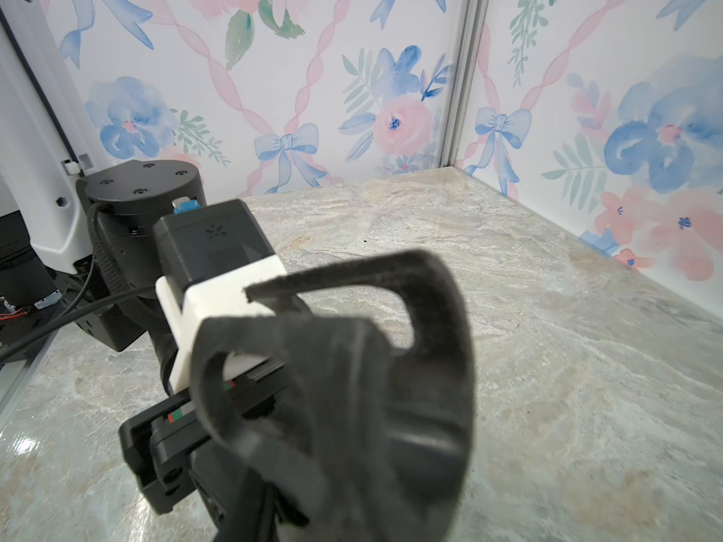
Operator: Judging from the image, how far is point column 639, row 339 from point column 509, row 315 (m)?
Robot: Close to 0.118 m.
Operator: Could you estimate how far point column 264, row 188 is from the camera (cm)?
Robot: 66.7 cm from the camera.
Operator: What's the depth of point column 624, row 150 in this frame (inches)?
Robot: That's 18.2 in.
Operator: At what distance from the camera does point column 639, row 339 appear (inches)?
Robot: Somewhere near 14.0 in.
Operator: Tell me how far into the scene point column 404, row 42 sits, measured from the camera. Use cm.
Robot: The camera is 62.9 cm from point column 404, row 42.
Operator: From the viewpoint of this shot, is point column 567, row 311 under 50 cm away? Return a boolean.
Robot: true
